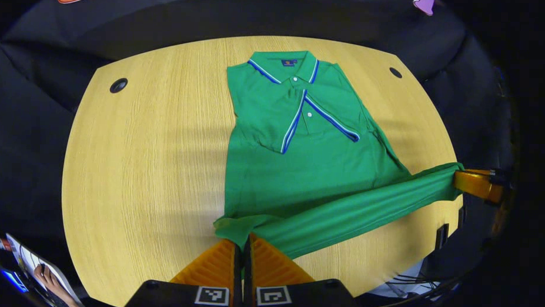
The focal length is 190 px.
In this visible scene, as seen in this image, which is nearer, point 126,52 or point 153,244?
point 153,244

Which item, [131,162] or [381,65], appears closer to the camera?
[131,162]

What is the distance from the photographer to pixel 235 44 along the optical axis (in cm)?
36.2

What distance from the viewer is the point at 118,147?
24.0 centimetres

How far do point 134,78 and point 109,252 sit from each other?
15.72 inches

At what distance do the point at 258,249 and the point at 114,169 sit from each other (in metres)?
0.275

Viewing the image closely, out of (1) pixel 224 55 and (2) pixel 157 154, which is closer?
(2) pixel 157 154

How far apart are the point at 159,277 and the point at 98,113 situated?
0.377m

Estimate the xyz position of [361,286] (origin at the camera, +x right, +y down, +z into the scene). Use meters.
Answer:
(0.154, 0.234, 0.202)

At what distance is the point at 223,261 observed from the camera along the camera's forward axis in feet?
0.307

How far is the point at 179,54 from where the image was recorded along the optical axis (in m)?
0.337

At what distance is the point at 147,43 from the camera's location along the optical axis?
33.5cm

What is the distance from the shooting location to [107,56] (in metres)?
0.315

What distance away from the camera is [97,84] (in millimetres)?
287

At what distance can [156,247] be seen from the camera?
0.633ft

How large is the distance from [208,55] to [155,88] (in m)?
0.140

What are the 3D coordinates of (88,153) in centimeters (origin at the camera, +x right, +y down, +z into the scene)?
(-34.3, -0.5, 22.7)
